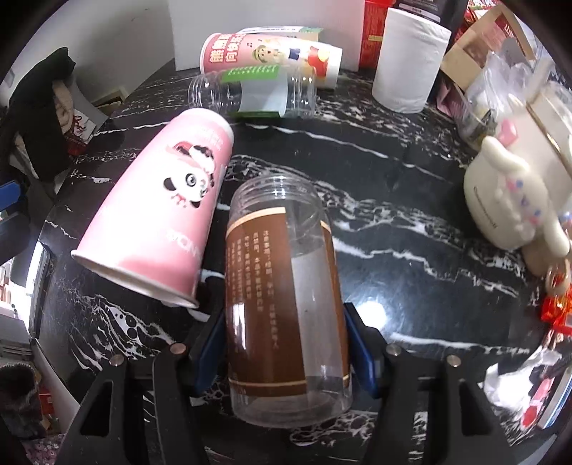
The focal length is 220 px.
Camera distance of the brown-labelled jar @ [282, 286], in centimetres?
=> 8.5 cm
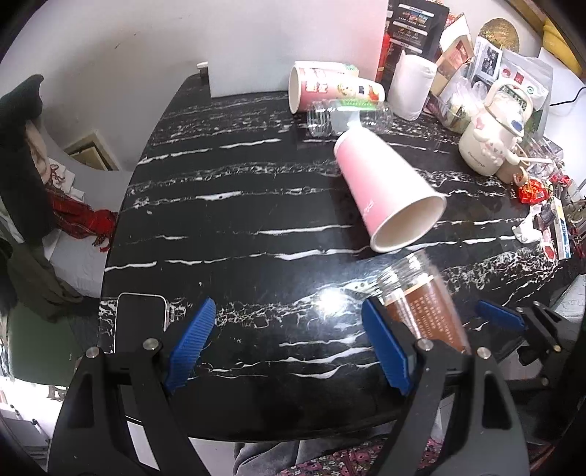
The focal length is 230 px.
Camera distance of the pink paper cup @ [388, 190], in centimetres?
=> 18.3 cm
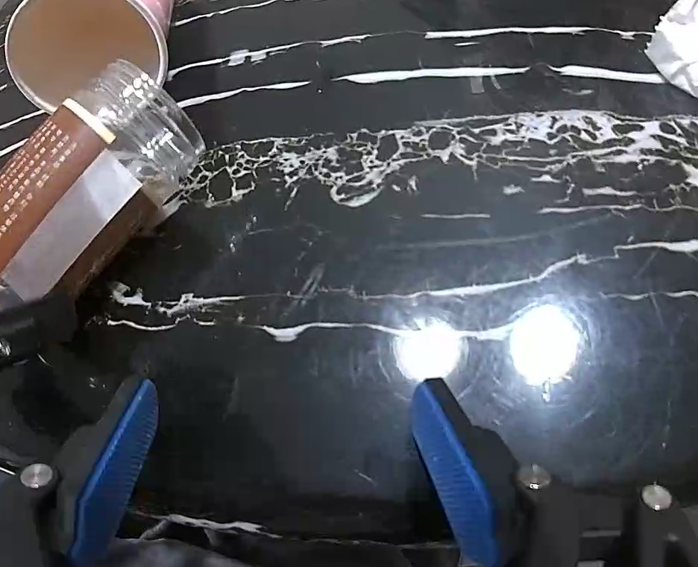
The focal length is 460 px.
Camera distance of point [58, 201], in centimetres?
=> 13.2 cm
